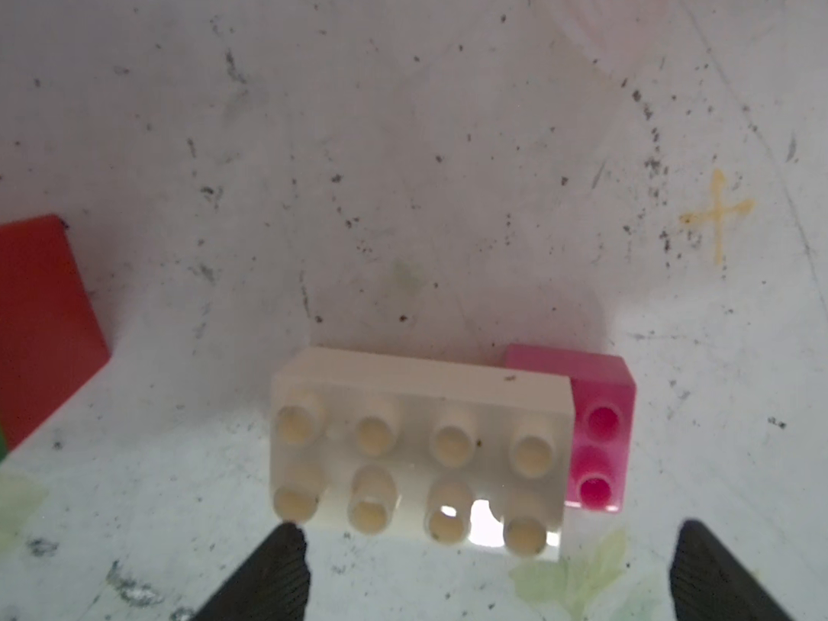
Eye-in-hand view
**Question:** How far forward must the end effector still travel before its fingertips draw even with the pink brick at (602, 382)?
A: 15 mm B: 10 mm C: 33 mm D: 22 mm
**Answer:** C

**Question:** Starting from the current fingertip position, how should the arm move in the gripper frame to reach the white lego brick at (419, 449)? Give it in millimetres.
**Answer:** 15 mm to the left / 6 mm up / 15 mm forward

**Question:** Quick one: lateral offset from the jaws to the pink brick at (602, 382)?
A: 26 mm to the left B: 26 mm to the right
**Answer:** B

